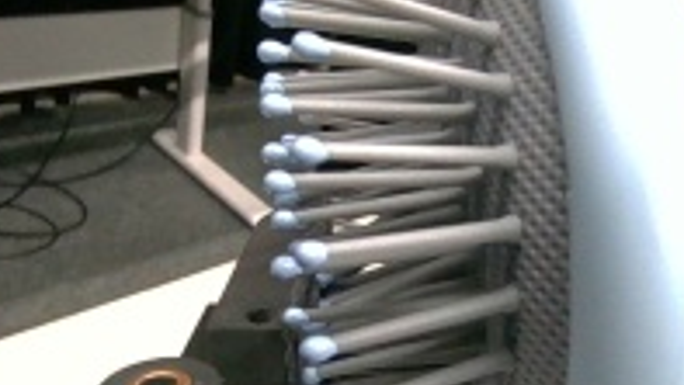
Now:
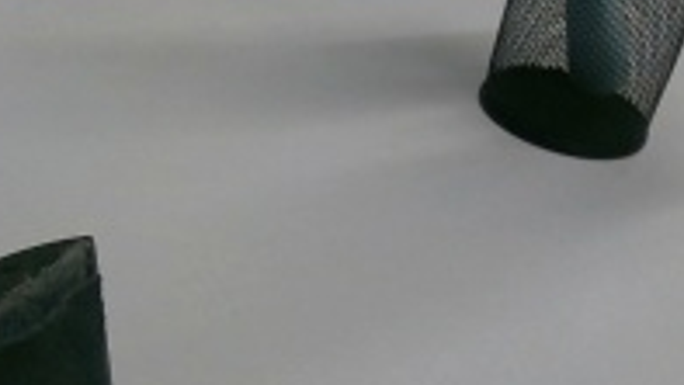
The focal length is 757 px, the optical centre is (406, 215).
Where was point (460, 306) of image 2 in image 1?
out of view
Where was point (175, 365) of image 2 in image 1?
out of view
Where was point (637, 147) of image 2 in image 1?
out of view
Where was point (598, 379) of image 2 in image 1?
out of view
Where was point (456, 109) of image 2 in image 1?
out of view
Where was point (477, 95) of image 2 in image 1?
out of view
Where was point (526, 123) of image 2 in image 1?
out of view
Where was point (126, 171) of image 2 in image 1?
out of view
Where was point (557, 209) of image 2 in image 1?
out of view
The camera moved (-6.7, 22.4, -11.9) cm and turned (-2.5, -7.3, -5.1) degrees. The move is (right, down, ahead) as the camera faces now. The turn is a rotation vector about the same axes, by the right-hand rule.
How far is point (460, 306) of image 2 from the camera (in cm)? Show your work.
Match in image 1: out of view, so can't triangulate
Depth ≈ 24.2 cm
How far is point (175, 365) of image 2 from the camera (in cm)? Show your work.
Match in image 1: out of view, so can't triangulate
Depth ≈ 20.0 cm
